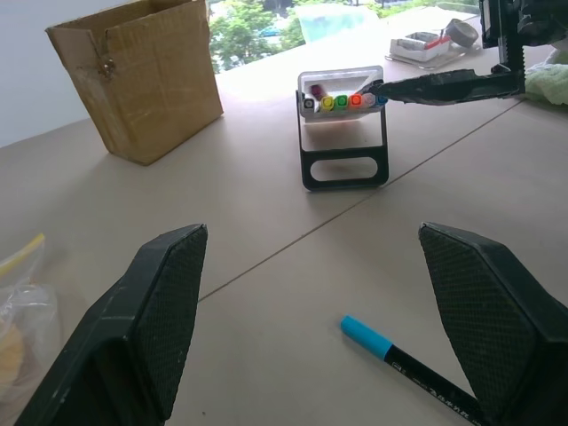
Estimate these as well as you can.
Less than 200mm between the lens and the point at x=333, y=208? Nope.
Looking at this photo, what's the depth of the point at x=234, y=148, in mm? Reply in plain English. It's 419mm away.
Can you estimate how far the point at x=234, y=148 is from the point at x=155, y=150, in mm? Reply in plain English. 93mm
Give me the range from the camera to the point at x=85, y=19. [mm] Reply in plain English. 374mm from the camera.
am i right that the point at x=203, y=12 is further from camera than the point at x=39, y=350 Yep.
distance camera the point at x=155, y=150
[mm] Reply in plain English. 409mm.
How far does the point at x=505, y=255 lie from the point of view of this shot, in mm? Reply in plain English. Around 72mm.
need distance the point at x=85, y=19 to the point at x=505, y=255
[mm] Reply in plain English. About 458mm, straight-line.
